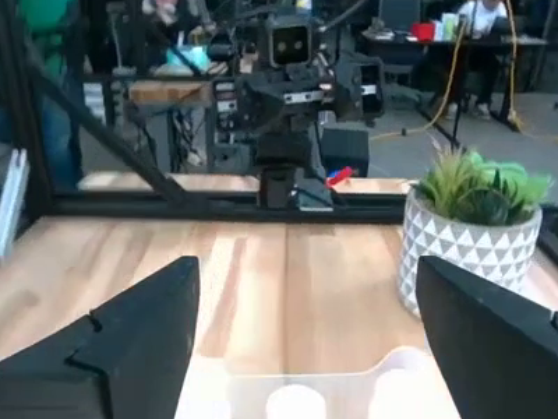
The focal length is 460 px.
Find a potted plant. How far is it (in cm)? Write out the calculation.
Pixel: (472, 219)
Edges: (405, 222), (530, 255)
Apparent span = sqrt((530 - 405)^2 + (255 - 222)^2) = 129 px
Physical span ≈ 12.0 cm
Depth = focal length * physical span / apparent span = 460 * 12.0 / 129 = 42.8 cm
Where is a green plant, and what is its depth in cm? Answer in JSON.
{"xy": [481, 192], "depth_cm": 42.4}
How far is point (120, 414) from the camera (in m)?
0.063
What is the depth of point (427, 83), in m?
3.580
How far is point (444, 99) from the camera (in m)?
3.637
